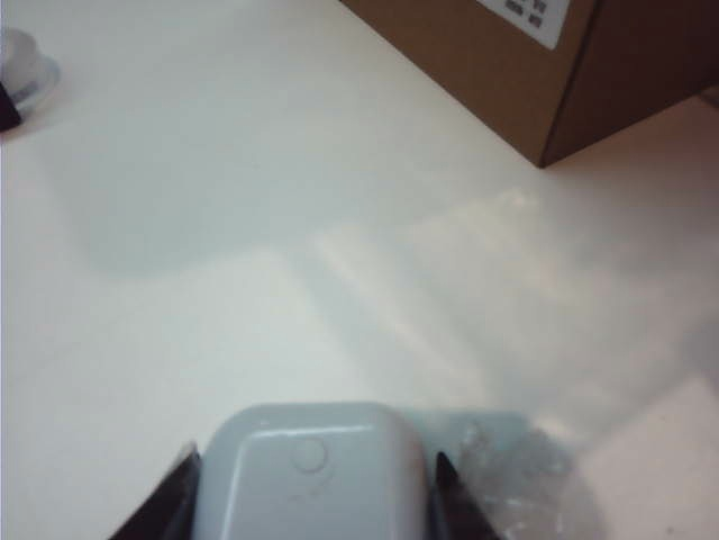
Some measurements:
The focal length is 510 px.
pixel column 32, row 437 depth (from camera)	10.6 cm
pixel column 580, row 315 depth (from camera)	12.7 cm
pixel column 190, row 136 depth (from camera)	16.5 cm
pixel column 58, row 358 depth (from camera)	11.7 cm
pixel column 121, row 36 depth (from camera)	19.8 cm
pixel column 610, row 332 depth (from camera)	12.4 cm
